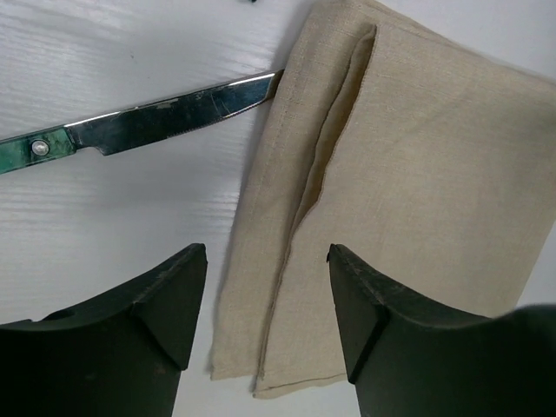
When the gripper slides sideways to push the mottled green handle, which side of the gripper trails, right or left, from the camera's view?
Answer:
right
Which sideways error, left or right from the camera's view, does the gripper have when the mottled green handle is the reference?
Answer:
right
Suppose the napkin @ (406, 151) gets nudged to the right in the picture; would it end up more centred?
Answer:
no
